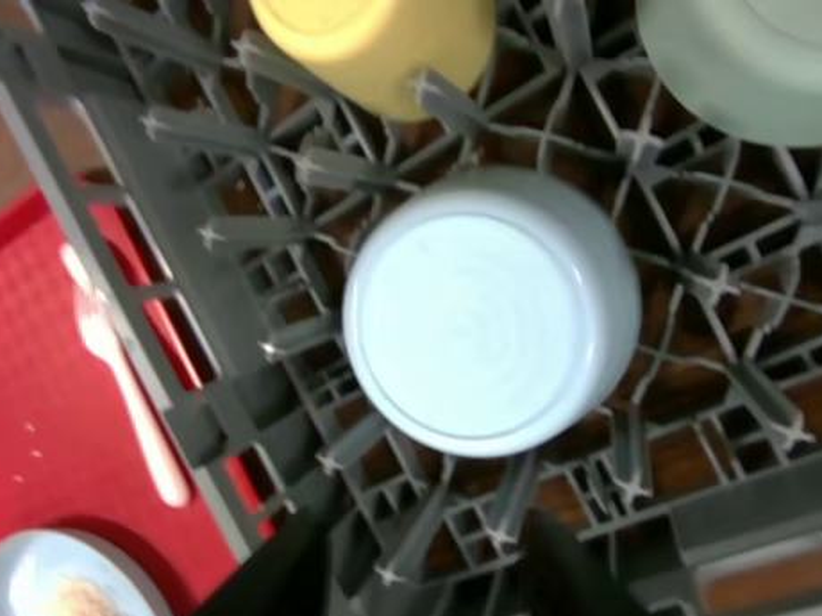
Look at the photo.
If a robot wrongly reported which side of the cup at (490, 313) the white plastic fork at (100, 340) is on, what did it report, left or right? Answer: right
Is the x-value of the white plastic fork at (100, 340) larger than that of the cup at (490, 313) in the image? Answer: no
